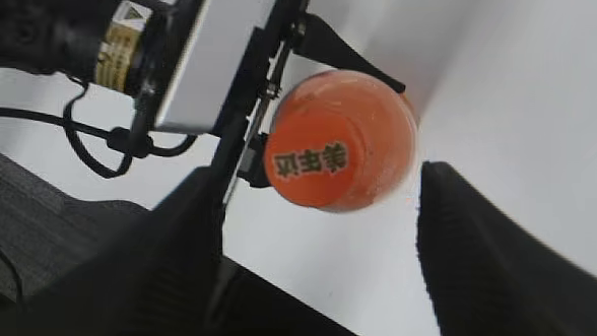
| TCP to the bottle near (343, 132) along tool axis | 3 centimeters |
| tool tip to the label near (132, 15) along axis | 15 centimeters |
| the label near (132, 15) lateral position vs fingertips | 9 centimeters to the left |
